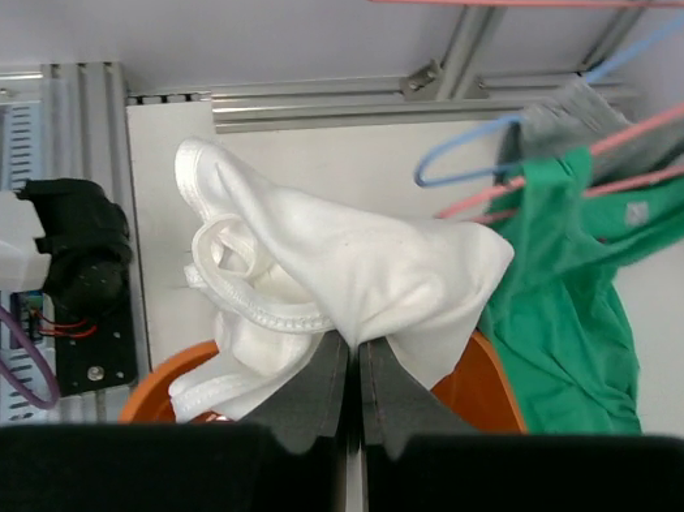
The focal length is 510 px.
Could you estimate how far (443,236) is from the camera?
0.144m

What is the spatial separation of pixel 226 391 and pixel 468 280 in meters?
0.075

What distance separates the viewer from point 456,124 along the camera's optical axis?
2.306ft

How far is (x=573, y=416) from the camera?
482 mm

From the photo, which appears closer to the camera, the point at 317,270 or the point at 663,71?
the point at 317,270

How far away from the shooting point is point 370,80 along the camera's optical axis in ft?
2.483

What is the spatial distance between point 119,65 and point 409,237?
0.642 m

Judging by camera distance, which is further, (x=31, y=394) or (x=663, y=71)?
(x=663, y=71)

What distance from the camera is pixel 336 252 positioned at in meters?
0.138

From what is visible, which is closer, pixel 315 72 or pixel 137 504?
pixel 137 504

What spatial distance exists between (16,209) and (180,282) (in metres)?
0.184

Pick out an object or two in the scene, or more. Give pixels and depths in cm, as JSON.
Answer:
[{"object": "green garment", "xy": [568, 297], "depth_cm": 54.4}]

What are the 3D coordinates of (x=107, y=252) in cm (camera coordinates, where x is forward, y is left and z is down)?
(41.1, 18.7, -0.3)

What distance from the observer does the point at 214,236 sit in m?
0.169

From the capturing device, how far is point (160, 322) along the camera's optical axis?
0.515m

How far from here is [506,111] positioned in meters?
0.711

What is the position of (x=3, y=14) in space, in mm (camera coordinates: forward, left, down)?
(575, 370, -263)

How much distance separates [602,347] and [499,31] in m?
0.484
